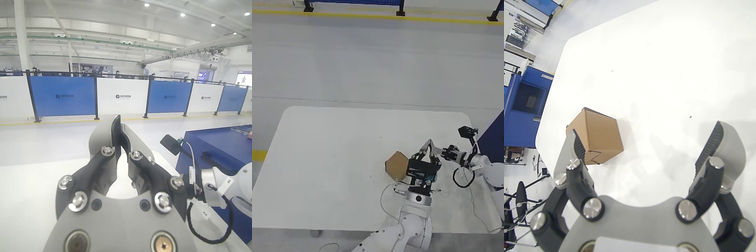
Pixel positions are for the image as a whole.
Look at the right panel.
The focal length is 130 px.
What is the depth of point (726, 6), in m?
0.203
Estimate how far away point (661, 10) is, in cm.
28.7
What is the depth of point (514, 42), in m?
4.223
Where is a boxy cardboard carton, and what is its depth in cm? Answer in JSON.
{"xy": [600, 136], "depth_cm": 24.3}
